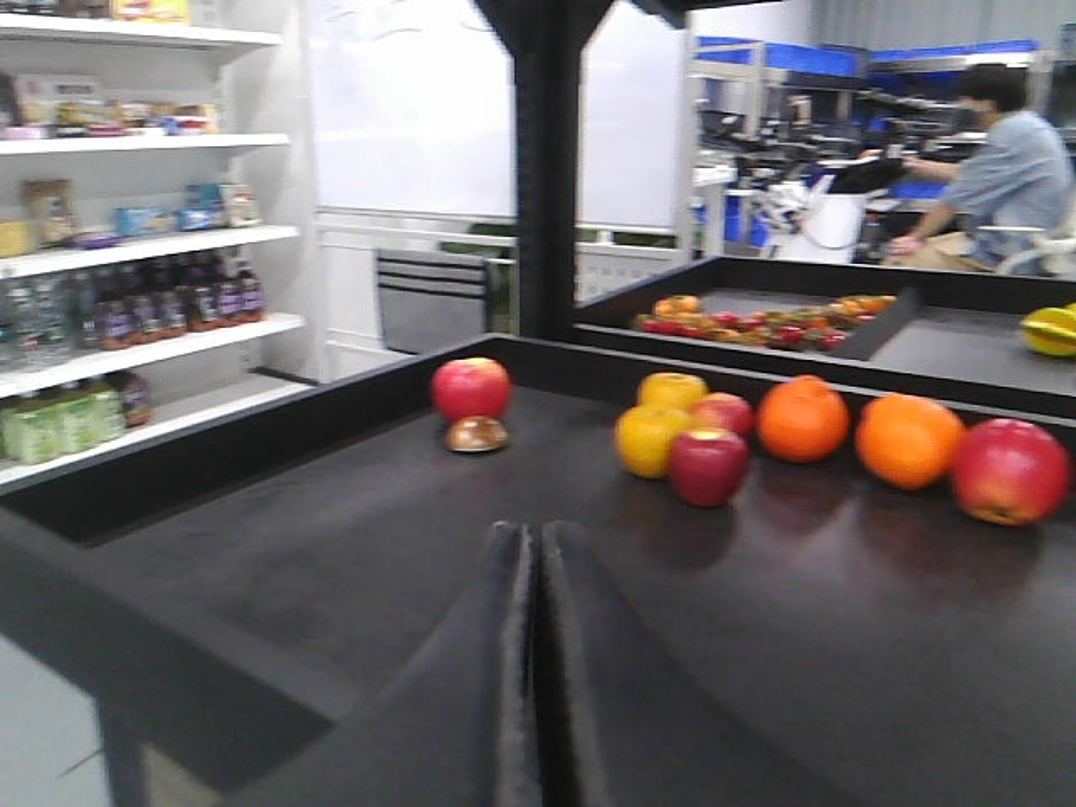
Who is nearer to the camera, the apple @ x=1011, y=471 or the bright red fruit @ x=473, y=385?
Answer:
The apple
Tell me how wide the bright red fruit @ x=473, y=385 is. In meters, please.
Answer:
About 0.095 meters
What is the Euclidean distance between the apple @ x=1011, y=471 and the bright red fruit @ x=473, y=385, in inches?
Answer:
About 22.2 inches
